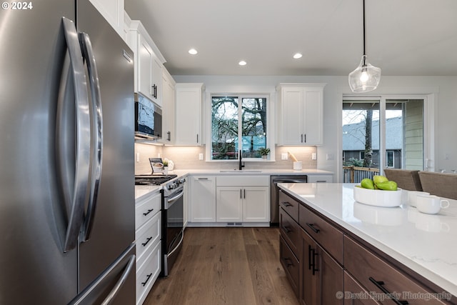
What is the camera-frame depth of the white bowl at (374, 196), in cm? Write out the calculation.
Edge pixels: (353, 195), (401, 199)
Actual size across the view ≈ 26.5 cm
Apparent size = √((401 − 353)² + (199 − 195)²) = 48 px
Focal length ≈ 200 px
Distance = focal length × actual size / apparent size = 200 × 26.5 / 48 = 110.4 cm
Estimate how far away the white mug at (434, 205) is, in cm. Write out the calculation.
Edge pixels: (415, 203), (449, 206)
Actual size across the view ≈ 16.6 cm
Apparent size = √((449 − 415)² + (206 − 203)²) = 34 px
Distance = focal length × actual size / apparent size = 200 × 16.6 / 34 = 97.6 cm
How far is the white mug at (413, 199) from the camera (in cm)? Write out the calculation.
Edge pixels: (407, 194), (430, 194)
Actual size across the view ≈ 12.7 cm
Apparent size = 430 − 407 = 23 px
Distance = focal length × actual size / apparent size = 200 × 12.7 / 23 = 110.4 cm
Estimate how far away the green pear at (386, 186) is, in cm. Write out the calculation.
Edge pixels: (376, 185), (397, 185)
Actual size across the view ≈ 11.6 cm
Apparent size = 397 − 376 = 21 px
Distance = focal length × actual size / apparent size = 200 × 11.6 / 21 = 110.5 cm
